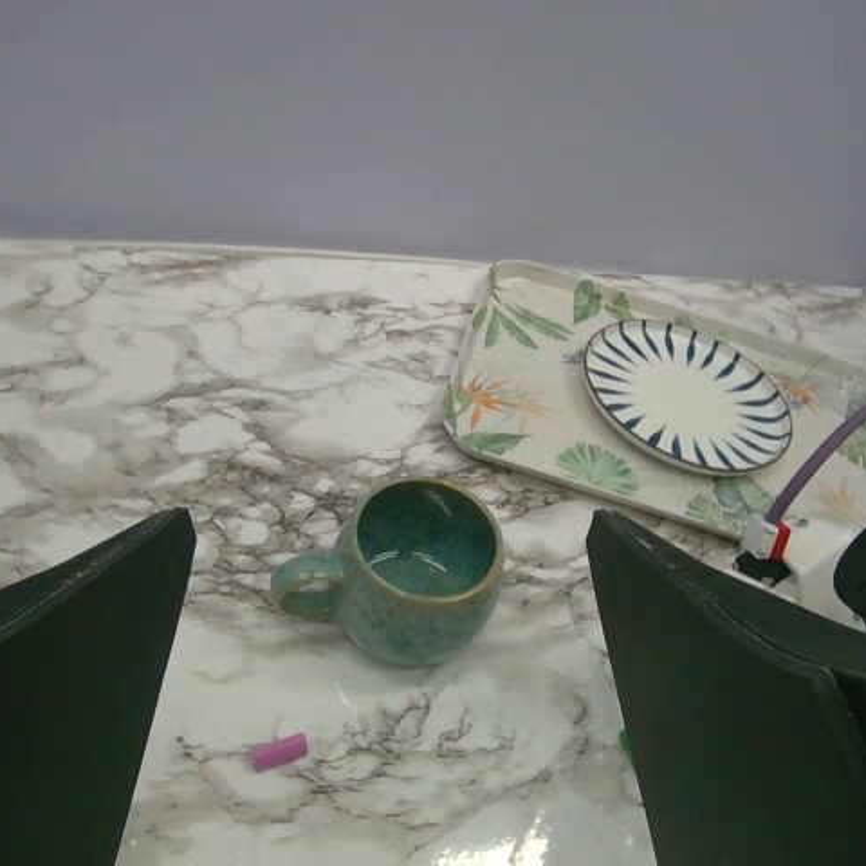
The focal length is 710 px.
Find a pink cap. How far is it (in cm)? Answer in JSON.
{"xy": [276, 753], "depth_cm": 39.4}
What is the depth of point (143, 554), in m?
0.124
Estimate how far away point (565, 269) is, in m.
0.826
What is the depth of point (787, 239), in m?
0.854
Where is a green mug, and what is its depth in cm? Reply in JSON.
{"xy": [437, 536], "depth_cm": 47.7}
